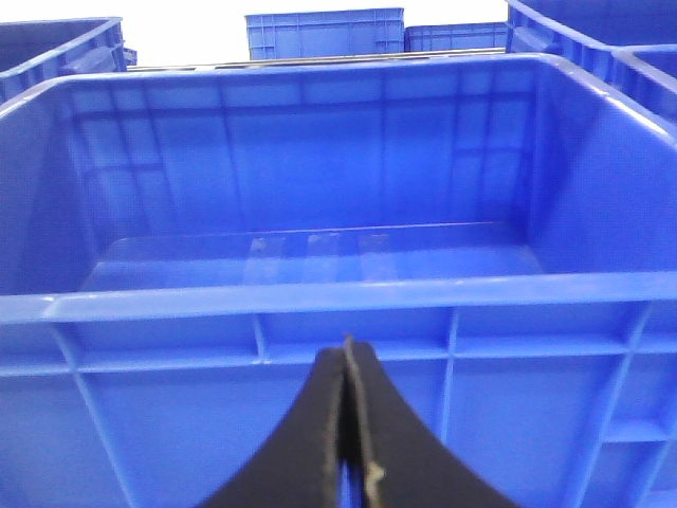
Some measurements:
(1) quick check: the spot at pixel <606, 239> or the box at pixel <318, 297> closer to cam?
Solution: The box at pixel <318, 297>
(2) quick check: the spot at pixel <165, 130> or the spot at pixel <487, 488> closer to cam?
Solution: The spot at pixel <487, 488>
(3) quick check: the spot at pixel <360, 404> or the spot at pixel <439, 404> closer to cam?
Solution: The spot at pixel <360, 404>
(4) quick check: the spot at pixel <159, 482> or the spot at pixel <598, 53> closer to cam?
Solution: The spot at pixel <159, 482>
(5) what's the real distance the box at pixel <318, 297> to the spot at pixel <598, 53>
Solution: 37.5 cm
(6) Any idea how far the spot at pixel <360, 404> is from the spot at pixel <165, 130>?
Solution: 40.4 cm
